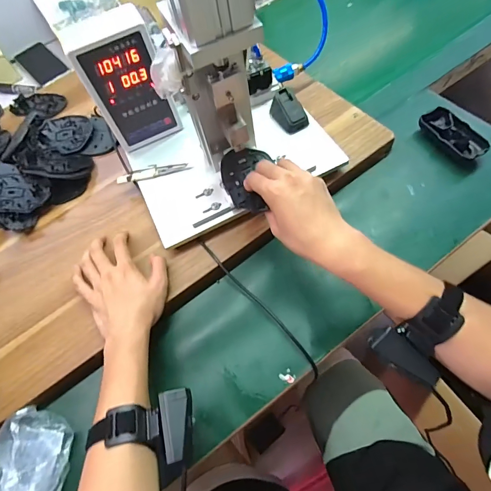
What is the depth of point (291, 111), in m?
0.537
